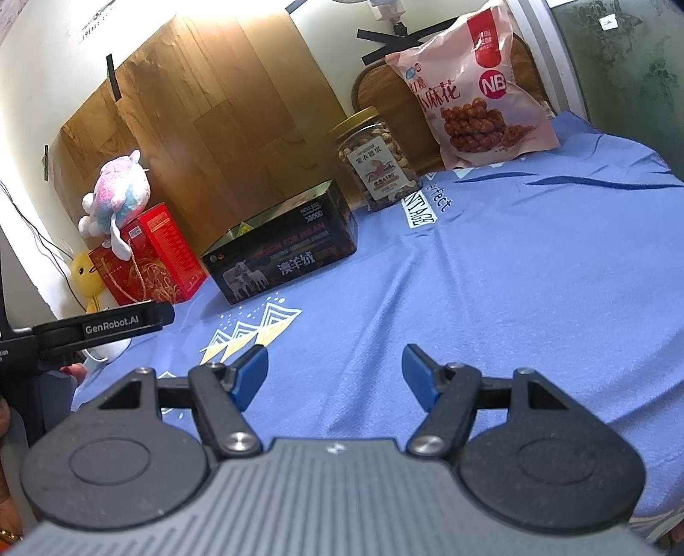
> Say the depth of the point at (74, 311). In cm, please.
72.7 centimeters
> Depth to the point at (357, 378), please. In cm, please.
21.0 centimeters
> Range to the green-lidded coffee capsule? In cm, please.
not in frame
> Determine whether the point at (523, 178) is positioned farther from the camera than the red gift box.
no
